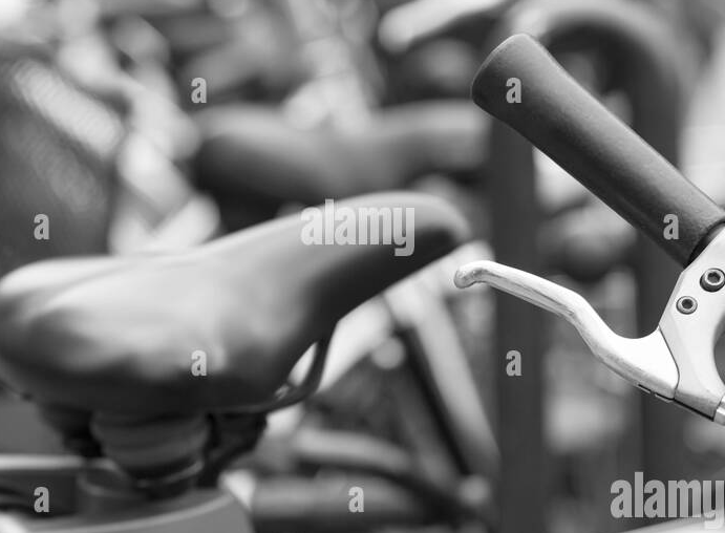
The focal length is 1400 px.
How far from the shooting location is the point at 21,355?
77cm

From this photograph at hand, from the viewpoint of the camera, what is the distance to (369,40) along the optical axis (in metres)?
2.61

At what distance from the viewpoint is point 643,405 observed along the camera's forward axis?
1.10m

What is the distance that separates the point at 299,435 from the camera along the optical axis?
1620 mm

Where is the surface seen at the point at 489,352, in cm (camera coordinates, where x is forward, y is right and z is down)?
(184, 17, 11)

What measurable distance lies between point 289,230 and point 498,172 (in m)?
0.38

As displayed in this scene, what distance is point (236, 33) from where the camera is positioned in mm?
2696

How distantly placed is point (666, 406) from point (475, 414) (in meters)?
0.60

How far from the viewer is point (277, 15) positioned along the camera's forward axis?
2399 mm

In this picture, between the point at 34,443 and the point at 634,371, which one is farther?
the point at 34,443

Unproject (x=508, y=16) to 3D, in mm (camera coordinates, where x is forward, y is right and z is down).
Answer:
(1221, 127, -218)

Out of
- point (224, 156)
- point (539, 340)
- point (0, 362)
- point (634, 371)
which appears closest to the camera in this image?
point (634, 371)

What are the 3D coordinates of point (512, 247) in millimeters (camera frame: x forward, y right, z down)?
(1180, 127, -16)

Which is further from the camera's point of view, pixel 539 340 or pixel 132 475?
pixel 539 340

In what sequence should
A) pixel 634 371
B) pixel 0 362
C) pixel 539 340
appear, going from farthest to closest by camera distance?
pixel 539 340, pixel 0 362, pixel 634 371

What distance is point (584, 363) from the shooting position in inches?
80.7

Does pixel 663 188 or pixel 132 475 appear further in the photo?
pixel 132 475

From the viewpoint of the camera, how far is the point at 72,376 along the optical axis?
0.75 metres

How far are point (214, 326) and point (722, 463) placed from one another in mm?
1173

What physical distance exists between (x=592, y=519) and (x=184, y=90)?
3.54 ft

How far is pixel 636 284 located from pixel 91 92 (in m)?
0.74

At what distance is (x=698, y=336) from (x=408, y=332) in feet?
3.55

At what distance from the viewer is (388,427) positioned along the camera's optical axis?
177 cm
